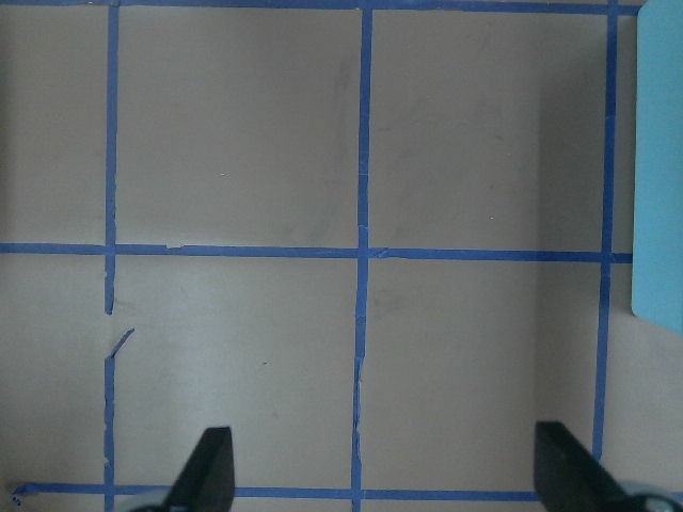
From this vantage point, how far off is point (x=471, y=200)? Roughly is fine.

48 cm

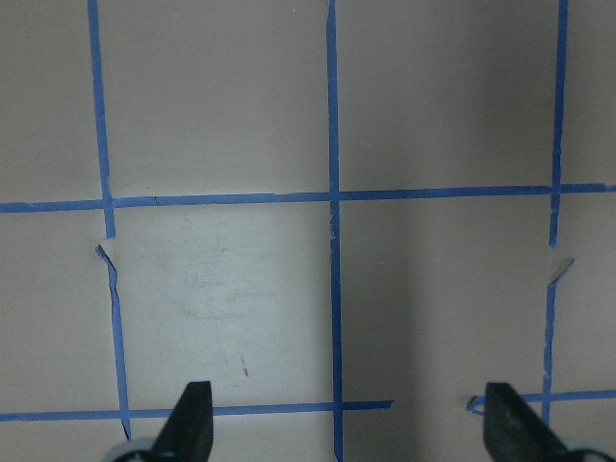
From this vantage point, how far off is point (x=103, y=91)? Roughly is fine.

46 cm

